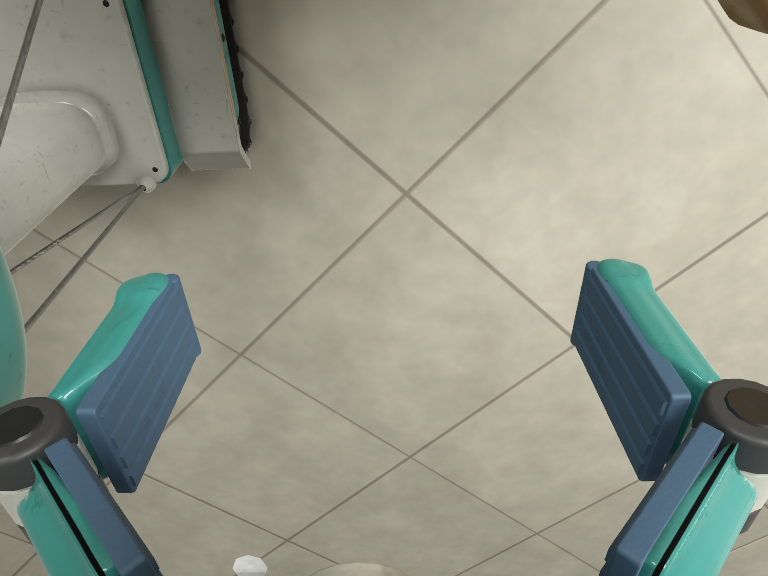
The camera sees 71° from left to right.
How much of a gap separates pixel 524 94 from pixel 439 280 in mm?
437

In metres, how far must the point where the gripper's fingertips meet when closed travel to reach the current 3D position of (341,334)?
1.21

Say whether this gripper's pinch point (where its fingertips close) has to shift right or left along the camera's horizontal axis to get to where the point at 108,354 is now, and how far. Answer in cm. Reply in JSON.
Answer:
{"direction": "left", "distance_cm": 5.3}

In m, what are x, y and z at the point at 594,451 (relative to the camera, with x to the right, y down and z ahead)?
(0.619, 0.481, 1.597)

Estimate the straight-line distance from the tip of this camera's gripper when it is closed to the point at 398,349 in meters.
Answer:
1.24

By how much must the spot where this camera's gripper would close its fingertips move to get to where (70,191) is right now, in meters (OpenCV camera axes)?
(-0.417, -0.133, 0.586)

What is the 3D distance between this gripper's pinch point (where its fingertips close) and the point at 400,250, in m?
1.07

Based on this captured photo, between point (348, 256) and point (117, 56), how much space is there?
1.942 feet

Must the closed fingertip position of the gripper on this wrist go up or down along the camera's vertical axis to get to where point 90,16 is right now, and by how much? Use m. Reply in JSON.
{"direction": "up", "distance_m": 0.370}

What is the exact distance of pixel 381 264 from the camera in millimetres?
1219

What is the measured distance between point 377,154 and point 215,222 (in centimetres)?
37.7

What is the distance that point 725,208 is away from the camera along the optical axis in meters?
1.15

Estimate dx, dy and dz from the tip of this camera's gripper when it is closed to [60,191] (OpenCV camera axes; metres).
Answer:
(-0.412, -0.127, 0.556)

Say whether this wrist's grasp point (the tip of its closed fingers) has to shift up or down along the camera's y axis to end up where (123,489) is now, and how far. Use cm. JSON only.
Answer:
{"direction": "down", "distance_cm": 3.5}

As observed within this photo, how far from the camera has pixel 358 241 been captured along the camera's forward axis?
1.19 m

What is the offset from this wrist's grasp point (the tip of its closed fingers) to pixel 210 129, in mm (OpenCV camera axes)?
(-283, -263, 749)

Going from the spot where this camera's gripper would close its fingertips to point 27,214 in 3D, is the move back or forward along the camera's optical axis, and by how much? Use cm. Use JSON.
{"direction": "forward", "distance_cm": 49.0}

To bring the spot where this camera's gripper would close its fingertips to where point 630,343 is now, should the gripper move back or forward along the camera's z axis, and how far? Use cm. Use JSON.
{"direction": "back", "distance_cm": 3.0}

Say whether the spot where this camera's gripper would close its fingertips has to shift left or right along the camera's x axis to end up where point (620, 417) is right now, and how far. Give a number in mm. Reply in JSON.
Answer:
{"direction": "right", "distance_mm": 49}

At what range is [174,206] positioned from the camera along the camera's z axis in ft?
3.72
